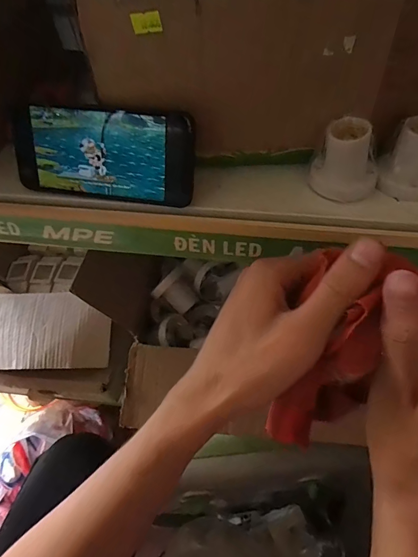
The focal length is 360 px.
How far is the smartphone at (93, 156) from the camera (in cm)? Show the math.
Opposite edges: (14, 151), (195, 160)
True span across the view ≈ 15.8 cm
Span in pixels = √((195 − 14)² + (160 − 151)²) = 181 px
Depth = focal length × true span / span in pixels = 360 × 15.8 / 181 = 31.4 cm
